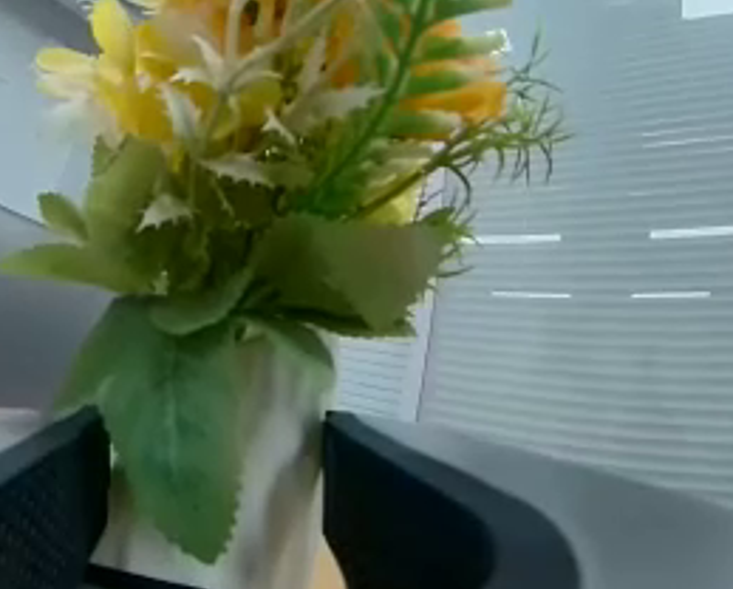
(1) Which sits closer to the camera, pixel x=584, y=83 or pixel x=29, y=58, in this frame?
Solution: Pixel x=584, y=83
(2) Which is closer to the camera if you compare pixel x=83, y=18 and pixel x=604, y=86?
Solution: Pixel x=604, y=86
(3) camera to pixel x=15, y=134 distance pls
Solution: Roughly 1.74 m
